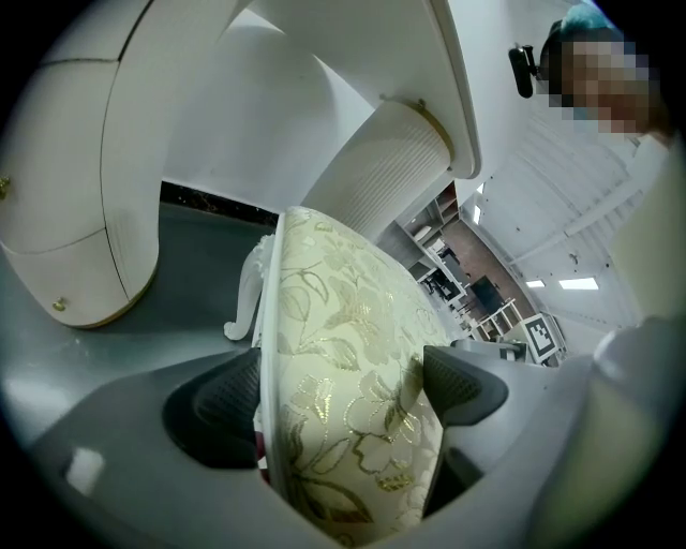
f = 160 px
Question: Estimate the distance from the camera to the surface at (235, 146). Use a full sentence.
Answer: From the viewpoint of this photo, the surface at (235, 146) is 0.433 metres away.

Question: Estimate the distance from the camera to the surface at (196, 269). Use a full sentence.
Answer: From the viewpoint of this photo, the surface at (196, 269) is 0.413 metres away.

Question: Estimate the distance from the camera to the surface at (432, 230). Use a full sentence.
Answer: From the viewpoint of this photo, the surface at (432, 230) is 1.595 metres away.

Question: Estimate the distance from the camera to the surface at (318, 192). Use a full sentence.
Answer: From the viewpoint of this photo, the surface at (318, 192) is 0.449 metres away.

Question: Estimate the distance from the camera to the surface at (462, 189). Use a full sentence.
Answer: From the viewpoint of this photo, the surface at (462, 189) is 1.380 metres away.

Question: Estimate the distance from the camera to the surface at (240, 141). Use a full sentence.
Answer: From the viewpoint of this photo, the surface at (240, 141) is 0.429 metres away.

